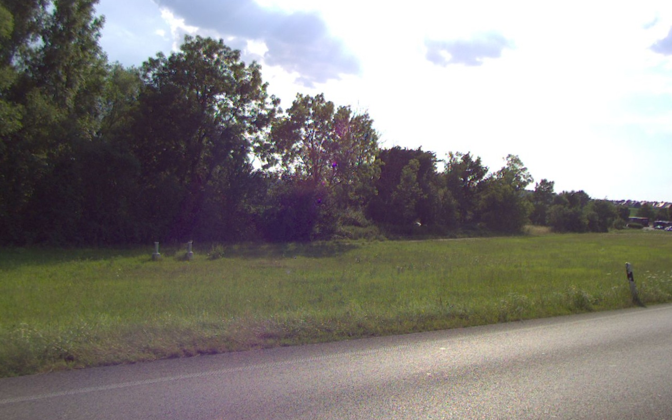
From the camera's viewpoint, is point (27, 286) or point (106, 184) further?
point (106, 184)

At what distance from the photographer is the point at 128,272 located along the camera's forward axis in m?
19.3

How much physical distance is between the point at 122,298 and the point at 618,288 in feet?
42.5

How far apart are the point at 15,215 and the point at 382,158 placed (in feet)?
146

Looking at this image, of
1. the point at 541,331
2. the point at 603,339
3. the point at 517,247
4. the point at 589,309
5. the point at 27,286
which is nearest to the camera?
the point at 603,339

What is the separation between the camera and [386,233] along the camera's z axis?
56.0m

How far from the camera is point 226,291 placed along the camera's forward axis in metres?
14.4

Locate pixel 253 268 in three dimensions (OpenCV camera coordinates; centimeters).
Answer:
(-359, 242, 2215)

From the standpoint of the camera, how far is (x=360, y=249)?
3567 cm

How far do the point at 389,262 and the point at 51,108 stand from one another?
22.0 m

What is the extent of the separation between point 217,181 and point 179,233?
5.78 meters

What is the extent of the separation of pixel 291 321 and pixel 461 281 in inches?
477

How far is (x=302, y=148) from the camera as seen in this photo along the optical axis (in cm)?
5118

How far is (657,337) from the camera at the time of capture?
8.23 meters

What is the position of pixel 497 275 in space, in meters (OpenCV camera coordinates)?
(6.33, 2.51, 20.87)

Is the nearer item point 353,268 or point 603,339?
point 603,339

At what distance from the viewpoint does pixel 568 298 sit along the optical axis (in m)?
12.3

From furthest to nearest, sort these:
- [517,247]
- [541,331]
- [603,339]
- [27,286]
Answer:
1. [517,247]
2. [27,286]
3. [541,331]
4. [603,339]

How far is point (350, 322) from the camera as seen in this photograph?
331 inches

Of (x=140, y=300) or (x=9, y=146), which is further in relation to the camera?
(x=9, y=146)

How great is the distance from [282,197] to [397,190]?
22.3 m

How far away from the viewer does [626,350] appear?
720 centimetres

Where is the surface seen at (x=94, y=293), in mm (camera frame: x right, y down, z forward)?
(-6190, 2050, 12780)
